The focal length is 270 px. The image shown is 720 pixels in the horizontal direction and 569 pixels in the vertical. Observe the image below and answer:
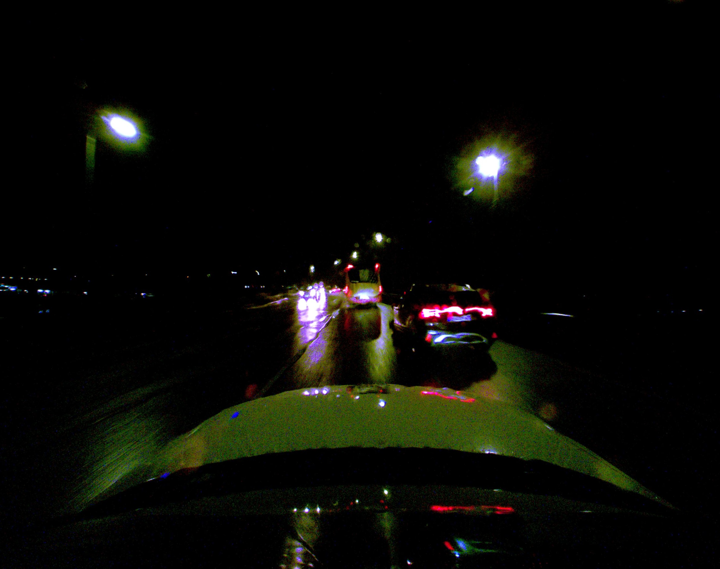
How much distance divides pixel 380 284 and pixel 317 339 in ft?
37.0

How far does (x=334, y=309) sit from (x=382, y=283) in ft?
12.4

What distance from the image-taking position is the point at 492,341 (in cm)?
524

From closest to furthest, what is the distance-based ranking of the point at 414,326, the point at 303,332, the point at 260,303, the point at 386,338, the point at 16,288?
1. the point at 414,326
2. the point at 386,338
3. the point at 303,332
4. the point at 16,288
5. the point at 260,303

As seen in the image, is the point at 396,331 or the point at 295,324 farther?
the point at 295,324

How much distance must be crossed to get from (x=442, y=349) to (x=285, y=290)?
42.7 metres

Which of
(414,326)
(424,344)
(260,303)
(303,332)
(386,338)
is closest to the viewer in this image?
(424,344)

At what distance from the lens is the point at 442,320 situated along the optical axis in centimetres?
516

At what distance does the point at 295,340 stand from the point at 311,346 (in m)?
1.05

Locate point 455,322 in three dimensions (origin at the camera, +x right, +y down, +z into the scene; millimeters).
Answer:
(1748, 748, 5196)

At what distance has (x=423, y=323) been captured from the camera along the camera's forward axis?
5.11m

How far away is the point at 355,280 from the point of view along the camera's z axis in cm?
1863

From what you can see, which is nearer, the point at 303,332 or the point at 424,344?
the point at 424,344

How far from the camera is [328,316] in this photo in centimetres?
1405

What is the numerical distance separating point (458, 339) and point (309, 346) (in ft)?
12.2

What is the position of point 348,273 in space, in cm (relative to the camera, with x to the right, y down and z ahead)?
(-116, -63, 1861)

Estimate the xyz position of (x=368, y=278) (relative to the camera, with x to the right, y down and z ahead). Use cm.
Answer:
(25, -31, 1860)

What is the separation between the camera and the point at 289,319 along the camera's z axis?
12745 mm

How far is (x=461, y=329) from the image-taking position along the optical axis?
5.17 metres

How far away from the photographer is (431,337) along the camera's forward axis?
5170mm

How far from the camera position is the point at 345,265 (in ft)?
61.3

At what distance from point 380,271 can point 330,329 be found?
31.5 ft
